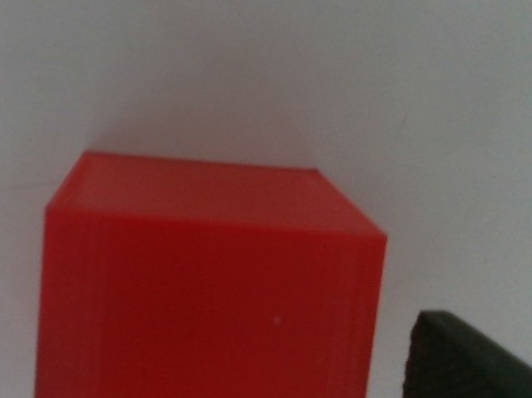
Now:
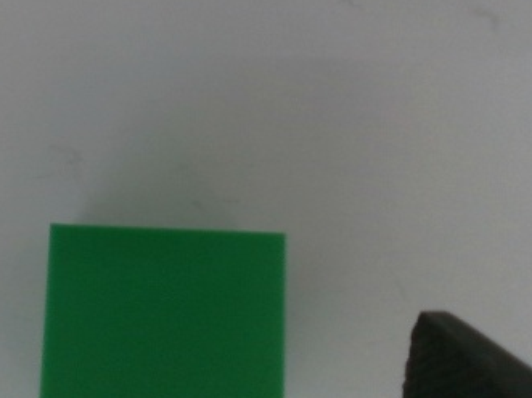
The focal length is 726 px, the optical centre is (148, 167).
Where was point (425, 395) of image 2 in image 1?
on the gripper
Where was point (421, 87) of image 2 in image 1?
out of view
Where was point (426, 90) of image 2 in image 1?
out of view
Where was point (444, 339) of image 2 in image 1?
on the gripper
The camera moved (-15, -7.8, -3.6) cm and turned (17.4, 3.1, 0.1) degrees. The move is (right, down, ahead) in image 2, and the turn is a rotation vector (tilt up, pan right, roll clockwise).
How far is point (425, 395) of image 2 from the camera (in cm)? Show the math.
Same point in image 1: it moves with the camera, so can't triangulate
Depth ≈ 11.1 cm
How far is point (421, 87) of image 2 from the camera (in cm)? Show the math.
Same point in image 1: out of view, so can't triangulate
Depth ≈ 20.5 cm
